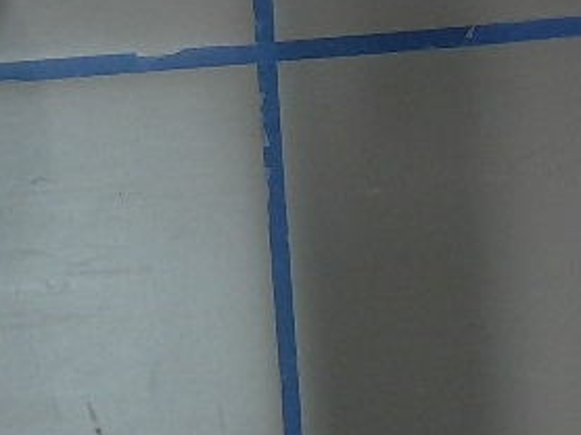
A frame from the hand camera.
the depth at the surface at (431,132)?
491 mm
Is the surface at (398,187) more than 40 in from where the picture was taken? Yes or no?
no
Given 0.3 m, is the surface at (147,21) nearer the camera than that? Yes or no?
no
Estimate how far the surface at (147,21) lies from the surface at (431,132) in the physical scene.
152 mm
